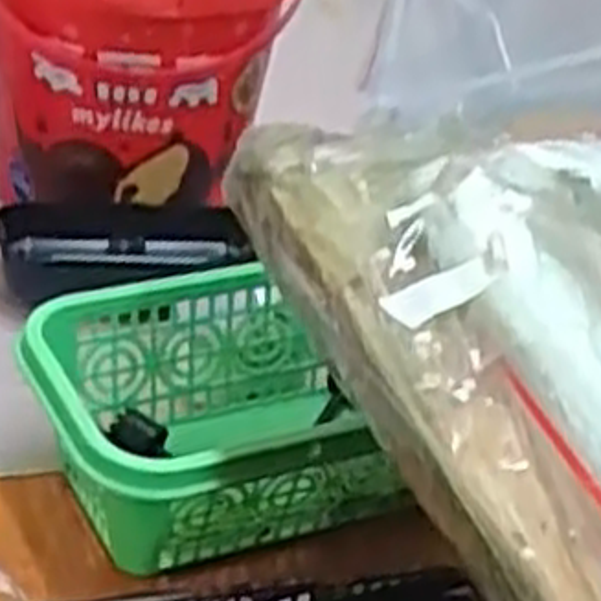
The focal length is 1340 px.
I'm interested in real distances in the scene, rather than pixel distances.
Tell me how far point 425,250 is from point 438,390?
0.143 ft

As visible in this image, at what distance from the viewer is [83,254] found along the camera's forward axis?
553mm

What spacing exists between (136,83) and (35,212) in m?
0.066

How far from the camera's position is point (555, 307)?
299 millimetres

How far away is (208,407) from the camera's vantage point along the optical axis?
0.479 meters

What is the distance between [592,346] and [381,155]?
101mm

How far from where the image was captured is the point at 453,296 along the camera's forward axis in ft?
1.019

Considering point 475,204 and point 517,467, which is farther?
point 475,204

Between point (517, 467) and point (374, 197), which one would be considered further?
point (374, 197)

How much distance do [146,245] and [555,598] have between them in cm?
34.1

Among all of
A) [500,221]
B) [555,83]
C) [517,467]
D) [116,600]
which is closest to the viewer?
[517,467]

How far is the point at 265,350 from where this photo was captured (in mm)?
481

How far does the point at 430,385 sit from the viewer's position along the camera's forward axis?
295 mm

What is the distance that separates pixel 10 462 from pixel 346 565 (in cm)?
12.2

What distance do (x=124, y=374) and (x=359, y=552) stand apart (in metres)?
0.100

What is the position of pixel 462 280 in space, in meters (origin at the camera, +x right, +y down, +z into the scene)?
(0.036, -0.004, 0.312)

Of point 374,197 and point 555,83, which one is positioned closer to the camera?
point 374,197

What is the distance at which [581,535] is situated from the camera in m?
0.252

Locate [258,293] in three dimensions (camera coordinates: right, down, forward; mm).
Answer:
(-15, -2, 466)

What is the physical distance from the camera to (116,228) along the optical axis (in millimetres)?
555

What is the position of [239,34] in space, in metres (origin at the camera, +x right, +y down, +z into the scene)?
(-0.024, -0.100, 0.525)

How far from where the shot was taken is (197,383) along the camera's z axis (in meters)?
0.472

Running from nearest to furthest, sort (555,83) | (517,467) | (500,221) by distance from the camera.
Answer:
(517,467)
(500,221)
(555,83)
